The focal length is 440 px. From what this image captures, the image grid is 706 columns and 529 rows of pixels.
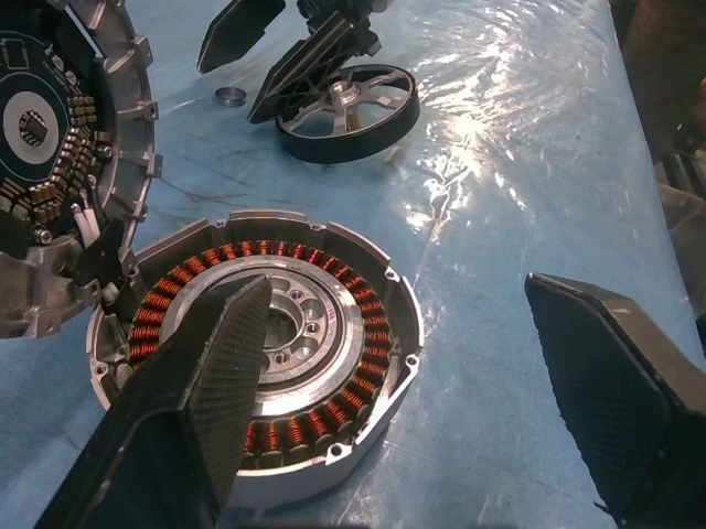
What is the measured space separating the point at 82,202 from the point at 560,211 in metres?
0.22

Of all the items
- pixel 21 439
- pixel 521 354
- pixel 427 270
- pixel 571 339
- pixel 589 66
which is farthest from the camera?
pixel 589 66

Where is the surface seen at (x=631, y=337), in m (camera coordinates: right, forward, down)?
(0.043, 0.066, 0.011)

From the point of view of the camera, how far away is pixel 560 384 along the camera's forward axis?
0.09 metres

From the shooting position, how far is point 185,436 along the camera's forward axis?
62 millimetres

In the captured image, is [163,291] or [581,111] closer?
[163,291]

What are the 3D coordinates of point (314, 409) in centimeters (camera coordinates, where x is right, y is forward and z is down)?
(-1.0, 11.1, 3.7)

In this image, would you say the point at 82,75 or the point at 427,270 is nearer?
the point at 82,75

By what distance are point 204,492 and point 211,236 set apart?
9.5 cm

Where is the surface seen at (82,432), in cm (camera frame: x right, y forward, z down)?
(-8.1, 12.8, 5.1)

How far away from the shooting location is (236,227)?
0.15 metres

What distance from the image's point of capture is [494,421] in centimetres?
14.8

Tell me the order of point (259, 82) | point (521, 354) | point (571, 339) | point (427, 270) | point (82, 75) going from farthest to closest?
point (259, 82) > point (427, 270) > point (521, 354) > point (82, 75) > point (571, 339)

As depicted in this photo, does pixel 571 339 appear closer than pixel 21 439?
Yes

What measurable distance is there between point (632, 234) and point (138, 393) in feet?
0.83

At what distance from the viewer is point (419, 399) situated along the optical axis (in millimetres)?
150

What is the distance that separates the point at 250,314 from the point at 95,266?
4.7 centimetres

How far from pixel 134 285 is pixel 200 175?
4.22 inches

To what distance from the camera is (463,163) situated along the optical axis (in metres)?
0.26

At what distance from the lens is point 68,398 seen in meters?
0.13

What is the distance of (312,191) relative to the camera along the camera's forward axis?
223mm

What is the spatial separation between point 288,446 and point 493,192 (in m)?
0.19

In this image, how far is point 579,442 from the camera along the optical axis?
3.19 inches
